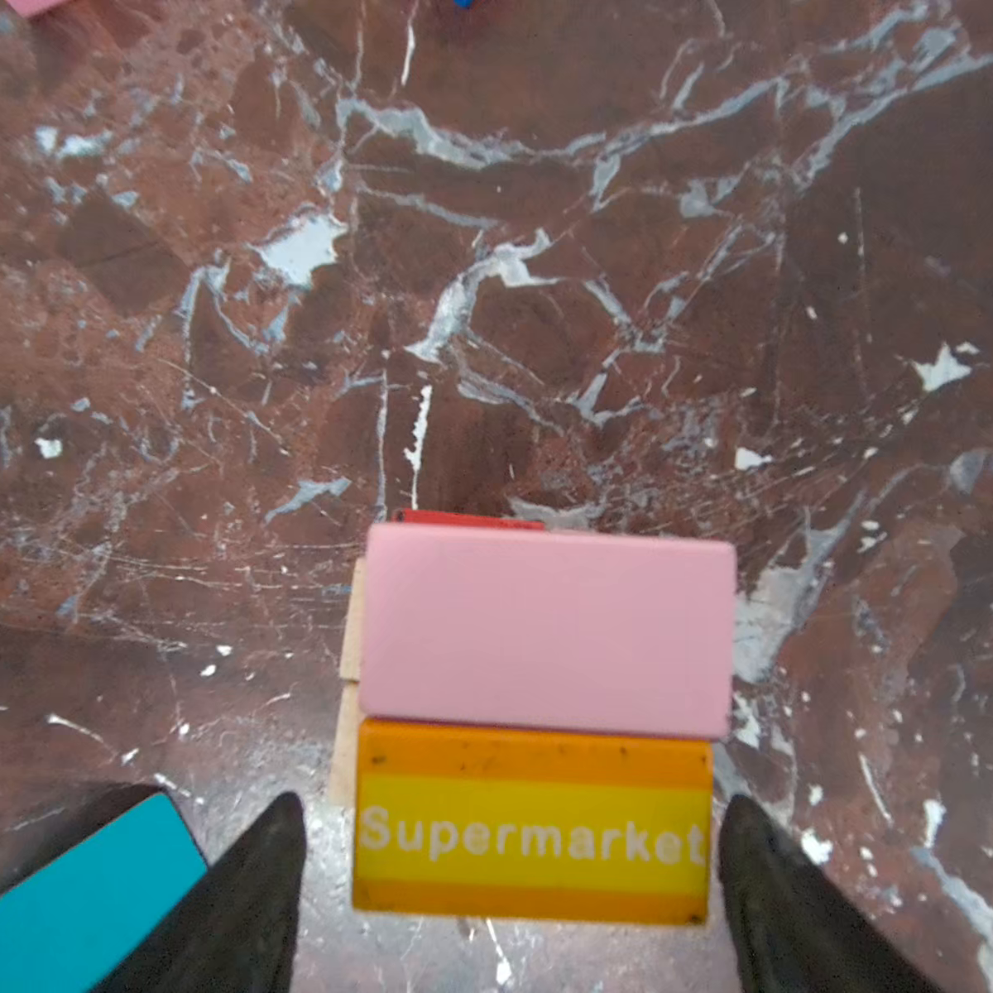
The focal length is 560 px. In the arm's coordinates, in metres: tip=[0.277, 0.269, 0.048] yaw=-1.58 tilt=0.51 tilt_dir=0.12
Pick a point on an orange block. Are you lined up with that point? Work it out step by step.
Orange block: at (556, 825)
Where the gripper would land: (501, 819)
Gap right in the picture ≈ 0.009 m
Gap up in the picture ≈ 0.001 m
Picture right, in the arm's axes = (cos(yaw), sin(yaw)) = (cos(-1.58), sin(-1.58)) = (-0.009, -1.000)
Picture up, in the arm's axes = (-sin(yaw), cos(yaw)) = (1.000, -0.009)
Move = gap right × picture right + gap up × picture up = 0.009 × (-0.009, -1.000) + 0.001 × (1.000, -0.009) = (0.001, -0.009) m
Goal = tip + move = (0.277, 0.269) + (0.001, -0.009) = (0.278, 0.260) m
Distance to move = √(0.001² + (-0.009)²) = 0.009 m
Lined up (within 0.02 m)? 0.009 < 0.02, so yes
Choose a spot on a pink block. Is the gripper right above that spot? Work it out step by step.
Pink block: at (529, 629)
Where the gripper would land: (501, 819)
Gap right in the picture ≈ 0.005 m
Gap up in the picture ≈ 0.030 m
Picture right, in the arm's axes = (cos(yaw), sin(yaw)) = (cos(-1.58), sin(-1.58)) = (-0.009, -1.000)
Picture up, in the arm's axes = (-sin(yaw), cos(yaw)) = (1.000, -0.009)
Move = gap right × picture right + gap up × picture up = 0.005 × (-0.009, -1.000) + 0.030 × (1.000, -0.009) = (0.030, -0.005) m
Goal = tip + move = (0.277, 0.269) + (0.030, -0.005) = (0.307, 0.264) m
Distance to move = √(0.030² + (-0.005)²) = 0.030 m
Lined up (within 0.02 m)? 0.030 ≥ 0.02, so no
